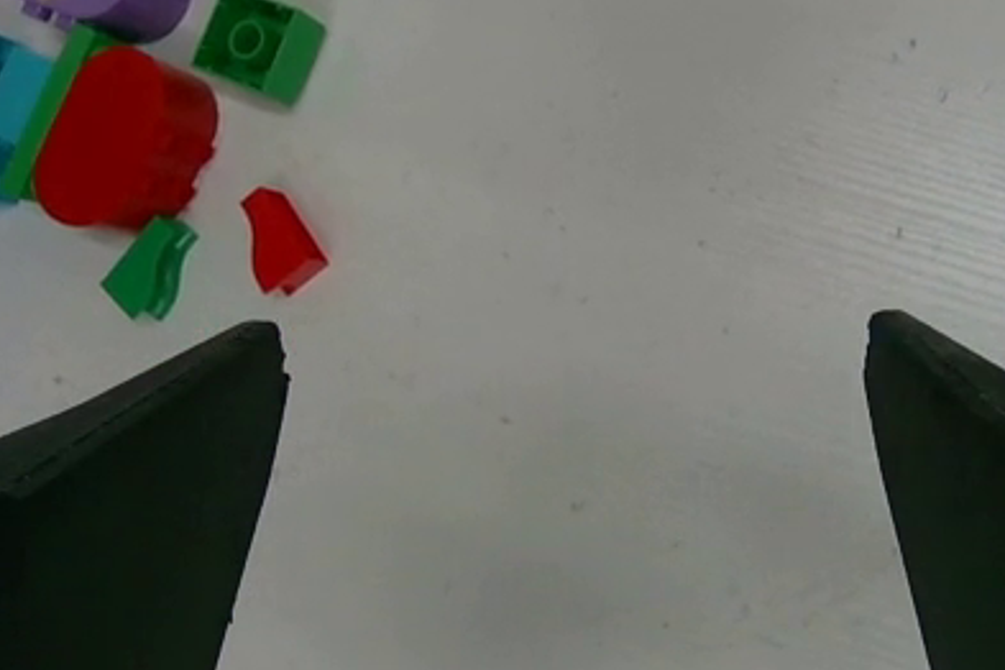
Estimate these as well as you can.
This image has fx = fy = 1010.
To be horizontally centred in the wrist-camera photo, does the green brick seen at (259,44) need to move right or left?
Right
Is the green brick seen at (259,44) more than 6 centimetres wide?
Nope
